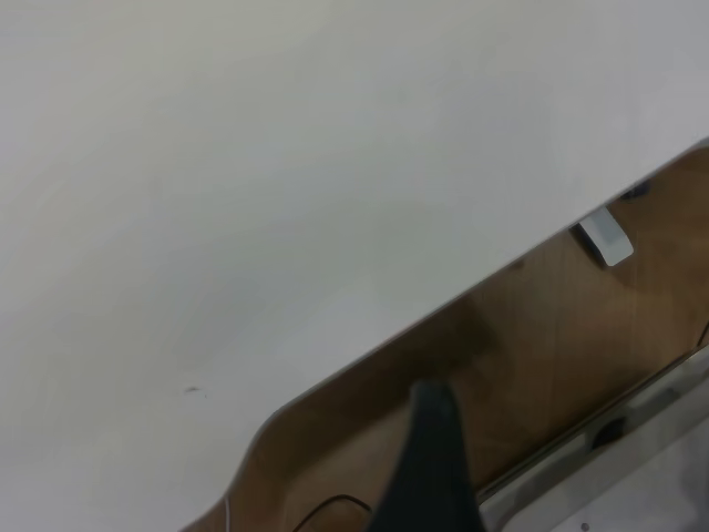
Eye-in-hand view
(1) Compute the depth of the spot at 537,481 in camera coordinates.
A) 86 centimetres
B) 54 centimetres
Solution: A
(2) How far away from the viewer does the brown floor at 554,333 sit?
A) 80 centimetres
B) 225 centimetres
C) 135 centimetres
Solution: C
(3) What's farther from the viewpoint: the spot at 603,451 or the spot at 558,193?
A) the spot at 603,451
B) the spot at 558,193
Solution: A
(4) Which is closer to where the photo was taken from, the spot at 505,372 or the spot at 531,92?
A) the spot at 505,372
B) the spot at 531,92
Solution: B
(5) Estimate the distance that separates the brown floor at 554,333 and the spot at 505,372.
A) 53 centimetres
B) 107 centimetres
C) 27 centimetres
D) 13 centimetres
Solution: D
